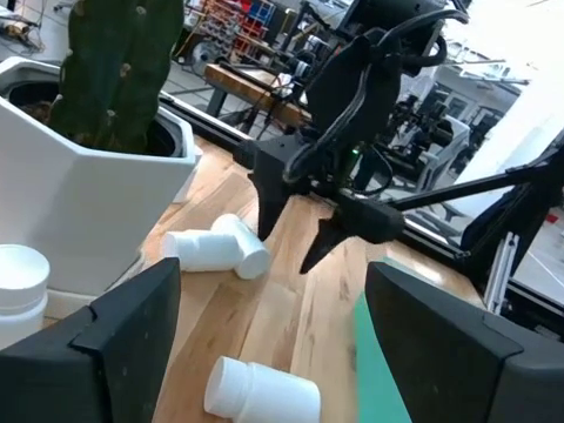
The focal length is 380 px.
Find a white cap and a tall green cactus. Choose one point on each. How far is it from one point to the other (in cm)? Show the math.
White cap: at (11, 266), depth: about 19.6 cm
Tall green cactus: at (122, 34), depth: about 20.3 cm
Gap across the image: about 13.5 cm
Depth gap = 20.3 - 19.6 = 0.7 cm
Total distance = sqrt(gap across the image^2 + depth gap^2) = sqrt(13.5^2 + 0.7^2) = 13.5 cm
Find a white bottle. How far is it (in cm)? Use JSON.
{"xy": [5, 289], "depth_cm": 18.5}
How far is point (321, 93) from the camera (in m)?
0.300
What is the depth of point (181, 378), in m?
0.268
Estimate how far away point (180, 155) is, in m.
0.252
